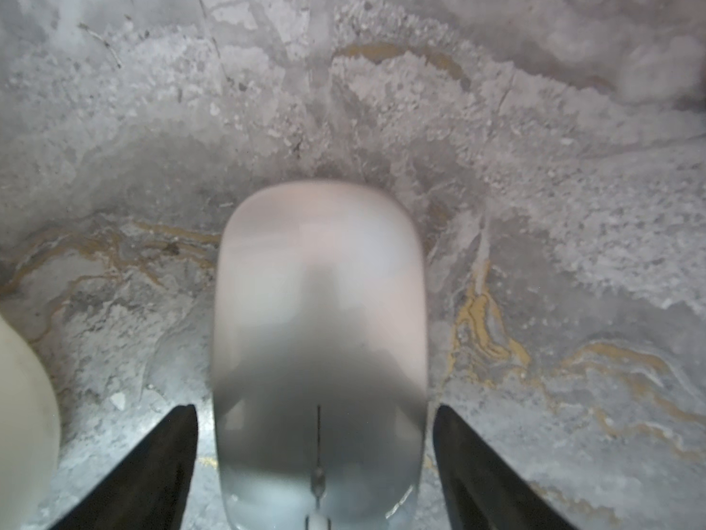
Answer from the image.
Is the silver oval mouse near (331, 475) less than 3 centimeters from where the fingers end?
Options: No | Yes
Yes
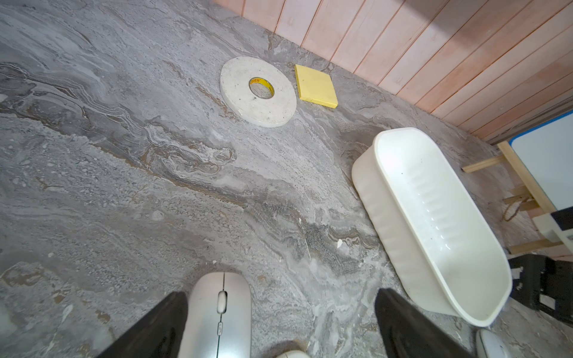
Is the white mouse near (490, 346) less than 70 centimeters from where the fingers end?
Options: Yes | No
Yes
